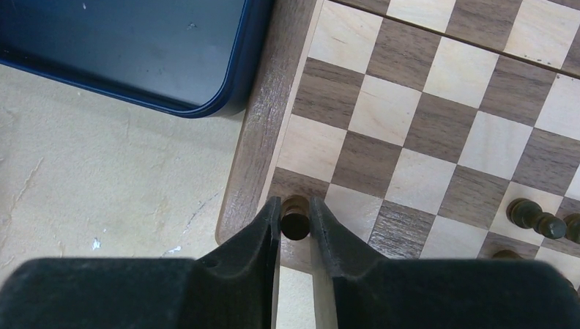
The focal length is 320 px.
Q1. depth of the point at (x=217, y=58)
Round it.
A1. Approx. 19 centimetres.

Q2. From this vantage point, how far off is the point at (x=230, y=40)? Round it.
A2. Approx. 19 centimetres.

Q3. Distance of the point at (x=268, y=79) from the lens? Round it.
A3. Approx. 17 centimetres.

